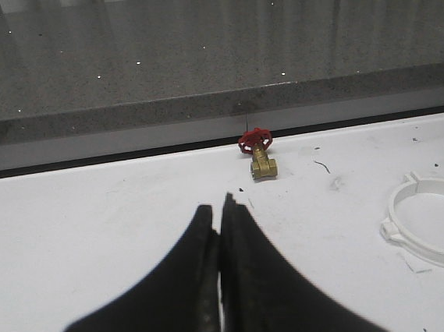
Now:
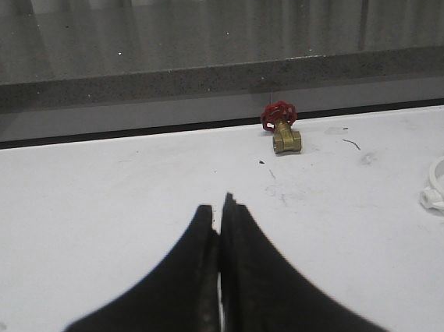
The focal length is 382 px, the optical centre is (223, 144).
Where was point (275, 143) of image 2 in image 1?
[253, 170]
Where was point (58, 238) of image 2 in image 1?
[58, 283]
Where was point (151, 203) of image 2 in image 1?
[141, 240]
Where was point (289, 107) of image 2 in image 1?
[265, 133]
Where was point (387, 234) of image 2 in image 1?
[351, 267]
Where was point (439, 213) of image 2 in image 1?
[396, 243]
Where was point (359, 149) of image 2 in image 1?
[329, 172]
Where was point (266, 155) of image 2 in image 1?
[245, 182]
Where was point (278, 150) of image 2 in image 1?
[255, 177]
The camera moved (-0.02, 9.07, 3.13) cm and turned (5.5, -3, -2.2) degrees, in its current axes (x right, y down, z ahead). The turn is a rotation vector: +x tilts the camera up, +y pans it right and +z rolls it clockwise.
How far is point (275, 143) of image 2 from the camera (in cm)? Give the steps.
Match in image 1: (253, 170)
Lens distortion: small
Corrected for the turn = (253, 170) rotated by (-5.5, 3, 2.2) degrees = (272, 209)
Disparity in y = 209 - 143 = 66 px
Pixels from centre = 209 - 144 = 65 px
Depth = (focal length · move down - pixels from centre · move ahead) / disparity = (382 · 9.07 - 65 · 3.13) / 66 = (3464.74 - 203.45) / 66 = 3261.29 / 66 = 49.4 cm
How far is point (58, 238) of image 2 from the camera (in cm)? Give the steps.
Match in image 1: (58, 283)
Lens distortion: small
Corrected for the turn = (58, 283) rotated by (-5.5, 3, 2.2) degrees = (69, 316)
Disparity in y = 316 - 238 = 78 px
Pixels from centre = 316 - 144 = 172 px
Depth = (focal length · move down - pixels from centre · move ahead) / disparity = (382 · 9.07 - 172 · 3.13) / 78 = (3464.74 - 538.36) / 78 = 2926.38 / 78 = 37.5 cm
